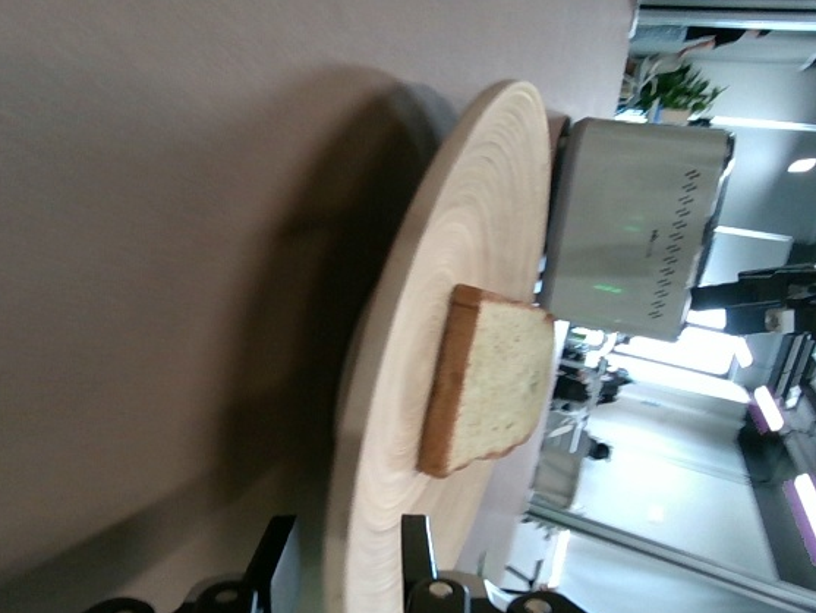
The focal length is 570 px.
In its own frame, the gripper should go toward the bread by 57 mm right and 3 mm up.
